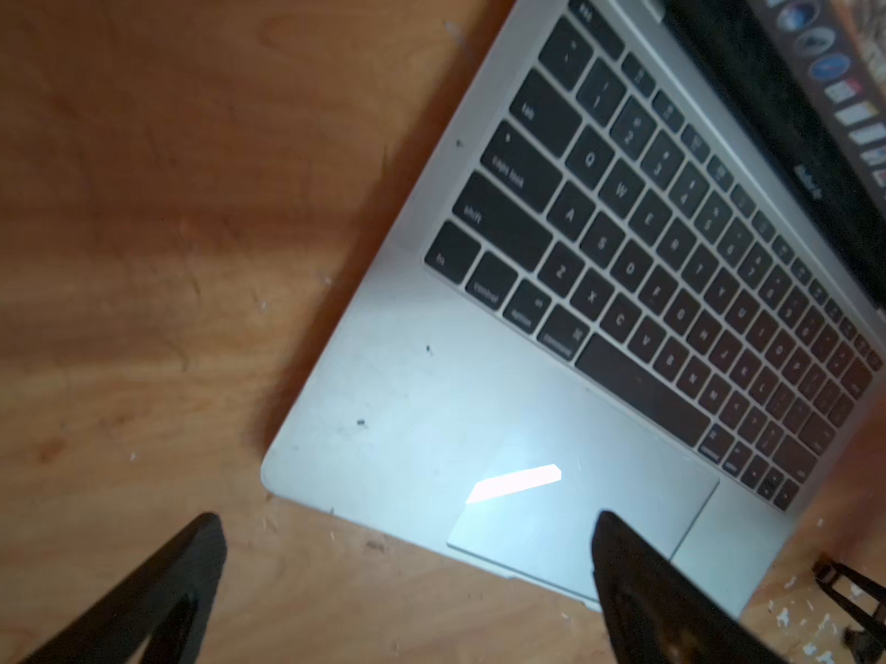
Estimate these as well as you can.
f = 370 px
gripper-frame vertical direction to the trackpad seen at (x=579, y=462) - down
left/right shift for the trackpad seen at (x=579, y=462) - 8 cm to the right
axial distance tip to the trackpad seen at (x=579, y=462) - 6 cm
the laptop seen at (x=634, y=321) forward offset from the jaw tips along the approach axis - 8 cm
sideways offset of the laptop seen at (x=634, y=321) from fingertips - 10 cm to the right
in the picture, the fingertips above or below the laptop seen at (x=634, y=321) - below
